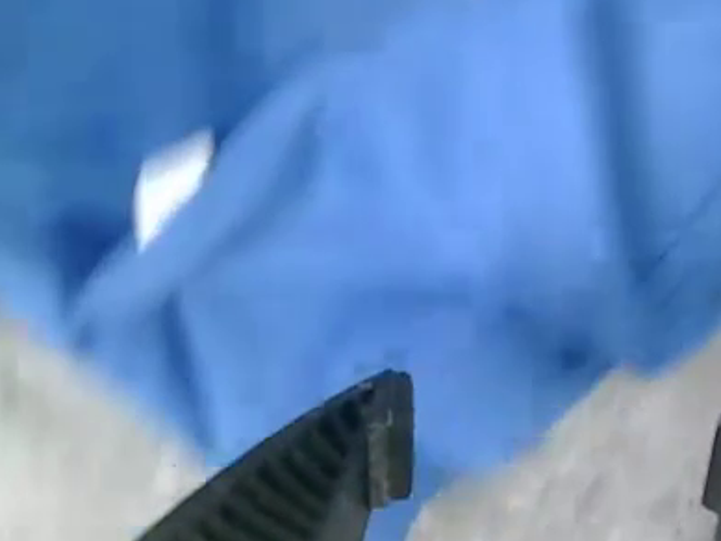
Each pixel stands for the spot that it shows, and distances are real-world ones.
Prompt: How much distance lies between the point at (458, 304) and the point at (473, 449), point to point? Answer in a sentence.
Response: As the crow flies, the point at (458, 304) to the point at (473, 449) is 3.7 centimetres.

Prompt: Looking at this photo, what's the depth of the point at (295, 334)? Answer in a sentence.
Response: Seen from the camera, the point at (295, 334) lies at a depth of 20.0 centimetres.

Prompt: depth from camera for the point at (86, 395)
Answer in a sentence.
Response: The picture puts the point at (86, 395) at a depth of 20.3 centimetres.

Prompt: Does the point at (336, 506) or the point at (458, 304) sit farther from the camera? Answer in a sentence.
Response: From the camera's viewpoint, the farther of the point at (336, 506) and the point at (458, 304) is the point at (458, 304).

